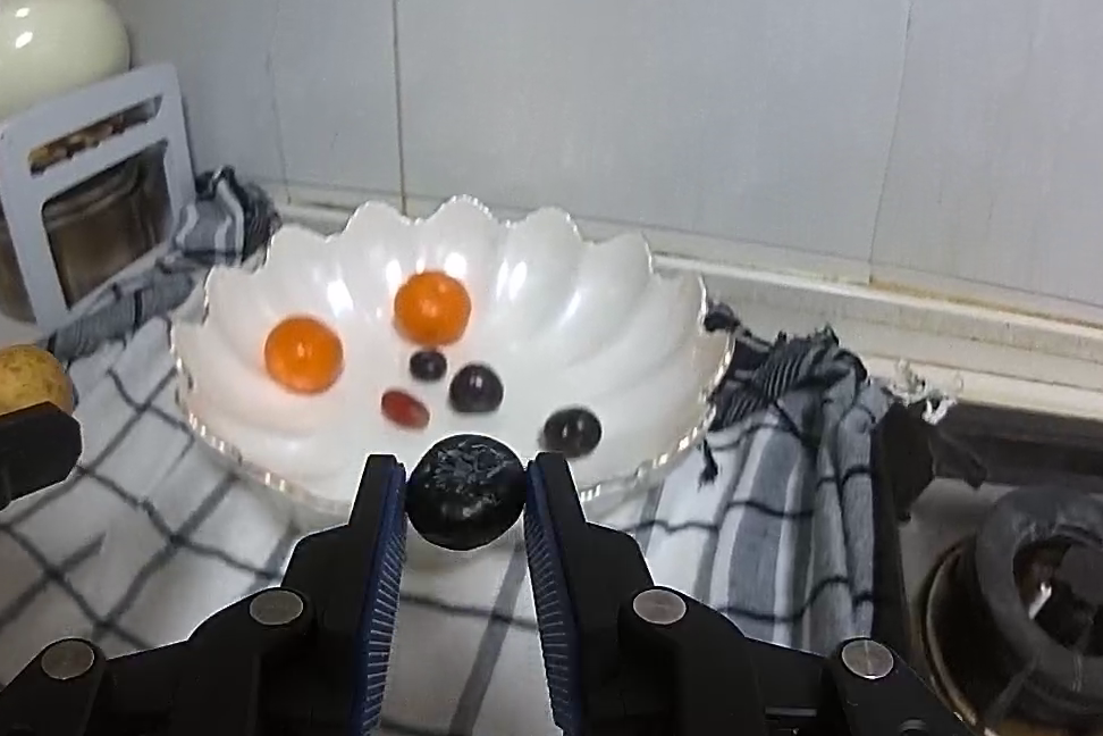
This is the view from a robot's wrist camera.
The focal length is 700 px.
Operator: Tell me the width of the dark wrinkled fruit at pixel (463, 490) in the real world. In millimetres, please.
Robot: 22 mm
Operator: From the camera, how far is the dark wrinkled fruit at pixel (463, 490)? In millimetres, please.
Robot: 116 mm
